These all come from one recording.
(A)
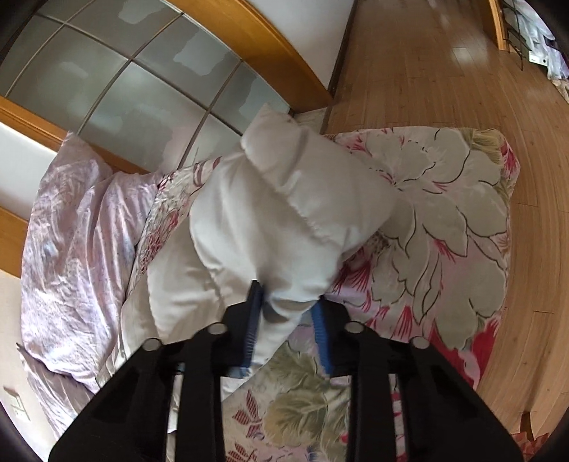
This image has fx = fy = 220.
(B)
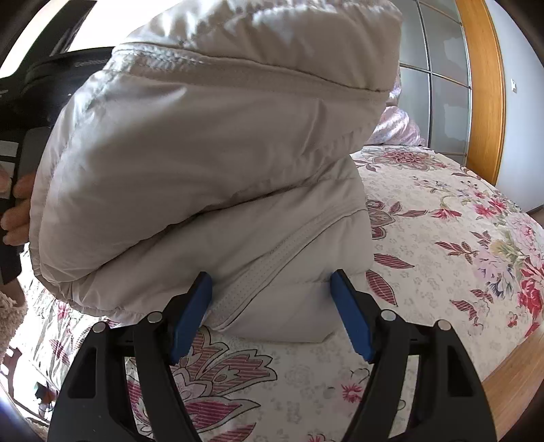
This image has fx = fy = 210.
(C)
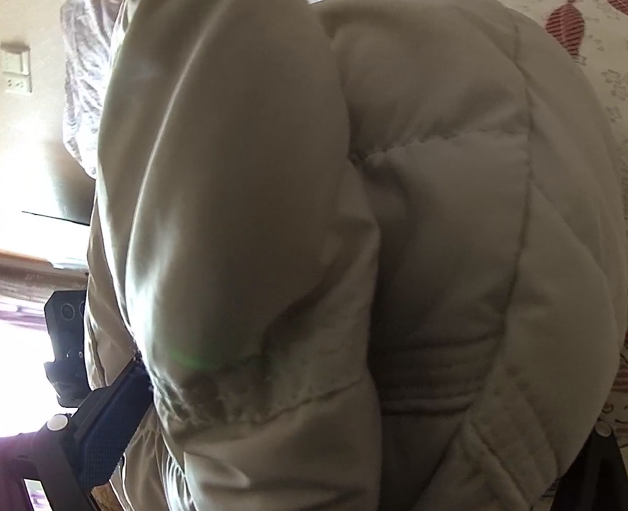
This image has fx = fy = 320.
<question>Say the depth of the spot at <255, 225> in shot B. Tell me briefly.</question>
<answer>107 millimeters.</answer>
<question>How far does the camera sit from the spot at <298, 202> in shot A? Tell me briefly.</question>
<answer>It's about 100 millimeters away.</answer>
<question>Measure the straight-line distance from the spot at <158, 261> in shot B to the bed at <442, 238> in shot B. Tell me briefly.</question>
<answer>247 millimeters or so.</answer>
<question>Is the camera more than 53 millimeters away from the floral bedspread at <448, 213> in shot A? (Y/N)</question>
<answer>Y</answer>
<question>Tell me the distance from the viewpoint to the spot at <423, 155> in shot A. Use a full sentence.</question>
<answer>The spot at <423, 155> in shot A sits about 104 millimeters away.</answer>
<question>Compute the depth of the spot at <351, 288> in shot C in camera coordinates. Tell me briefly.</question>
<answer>About 63 millimeters.</answer>
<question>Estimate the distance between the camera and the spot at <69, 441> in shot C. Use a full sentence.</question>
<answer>The camera is 57 millimeters from the spot at <69, 441> in shot C.</answer>
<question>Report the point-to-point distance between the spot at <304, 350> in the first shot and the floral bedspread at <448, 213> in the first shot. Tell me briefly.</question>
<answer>My estimate is 107 millimeters.</answer>
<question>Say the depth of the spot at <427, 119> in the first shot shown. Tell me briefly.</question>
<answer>I'd say 725 millimeters.</answer>
